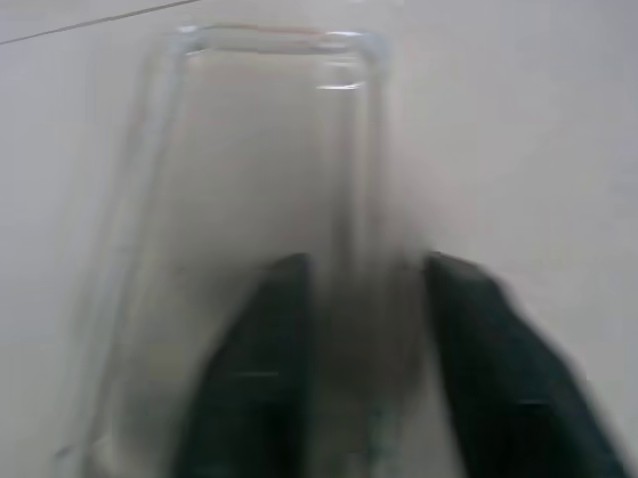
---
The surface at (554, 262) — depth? Looks like 90 mm.
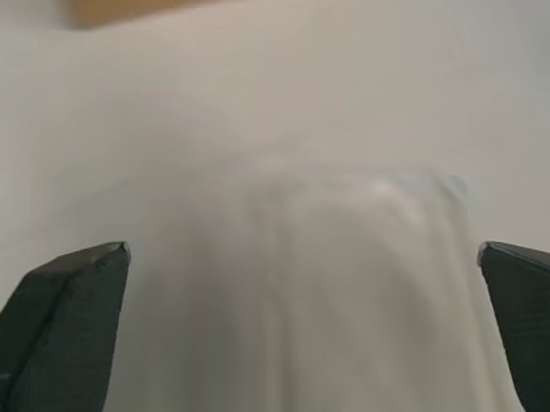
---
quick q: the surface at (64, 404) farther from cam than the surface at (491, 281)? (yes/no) No.
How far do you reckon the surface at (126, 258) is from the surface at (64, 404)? The distance is about 34 mm.
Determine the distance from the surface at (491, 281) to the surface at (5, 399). It's about 83 mm.
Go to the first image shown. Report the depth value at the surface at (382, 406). It's about 87 mm away.
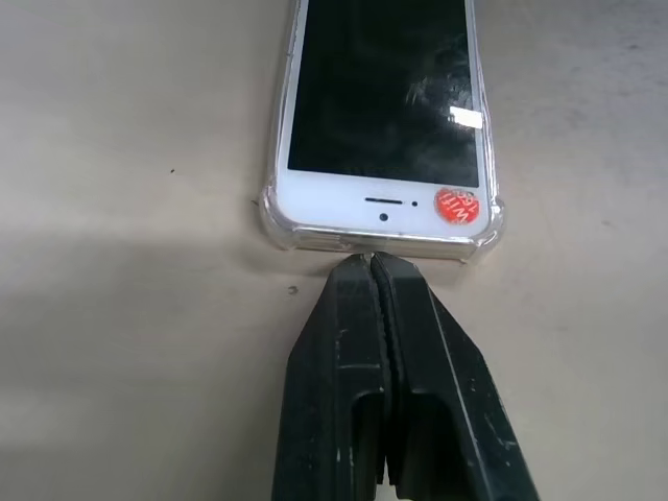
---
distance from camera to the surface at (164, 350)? Roughly 93 mm.
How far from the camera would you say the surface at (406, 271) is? 81 mm.
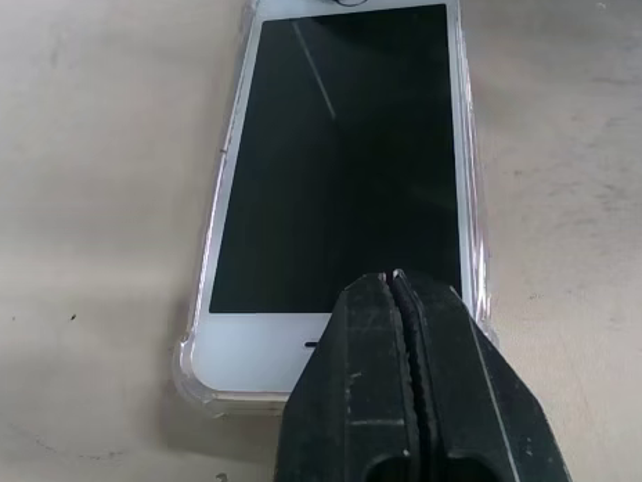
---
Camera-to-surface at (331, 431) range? Maybe 60 mm.
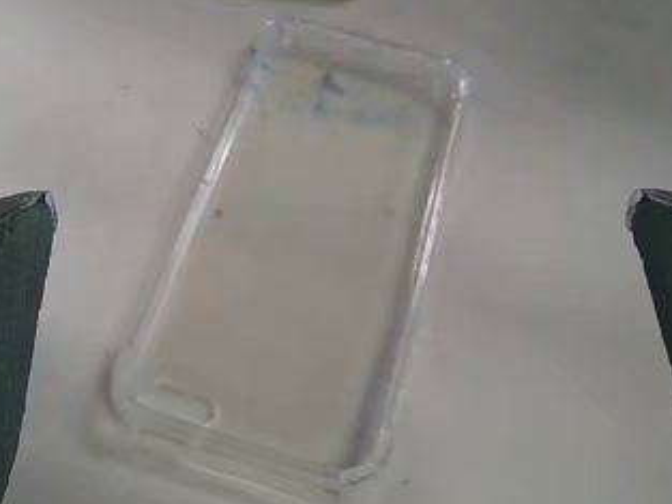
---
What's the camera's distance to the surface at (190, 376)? 170 mm from the camera.
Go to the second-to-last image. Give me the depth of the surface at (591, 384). It's 101 mm away.
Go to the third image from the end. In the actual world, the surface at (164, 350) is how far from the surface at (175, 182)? That's roughly 43 mm.
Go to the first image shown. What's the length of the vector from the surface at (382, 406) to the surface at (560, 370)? Roughly 33 mm.
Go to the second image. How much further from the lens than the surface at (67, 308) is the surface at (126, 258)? 27 mm more distance.
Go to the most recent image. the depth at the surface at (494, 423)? 175 mm from the camera.
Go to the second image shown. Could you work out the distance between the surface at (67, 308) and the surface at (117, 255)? roughly 24 mm
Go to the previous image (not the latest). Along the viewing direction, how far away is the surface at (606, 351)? It's roughly 104 mm from the lens.
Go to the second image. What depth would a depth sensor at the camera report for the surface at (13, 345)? Close to 61 mm.
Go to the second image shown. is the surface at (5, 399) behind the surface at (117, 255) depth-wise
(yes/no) No.
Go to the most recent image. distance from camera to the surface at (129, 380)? The camera is 167 mm from the surface at (129, 380).
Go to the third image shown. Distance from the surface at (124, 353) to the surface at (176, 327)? approx 12 mm
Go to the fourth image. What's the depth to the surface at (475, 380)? It's roughly 62 mm from the lens.
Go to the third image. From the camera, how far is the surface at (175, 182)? 106 mm.
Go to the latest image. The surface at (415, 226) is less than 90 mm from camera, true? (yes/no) No.
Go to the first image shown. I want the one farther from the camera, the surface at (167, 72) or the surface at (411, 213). Probably the surface at (167, 72).
